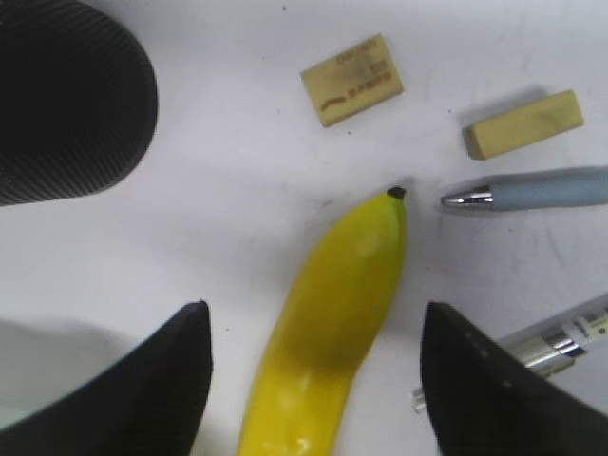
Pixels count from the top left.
the spot at pixel (122,230) observed depth = 198 mm.
est. distance the banana near (346,284) to the spot at pixel (414,244) = 35 mm.
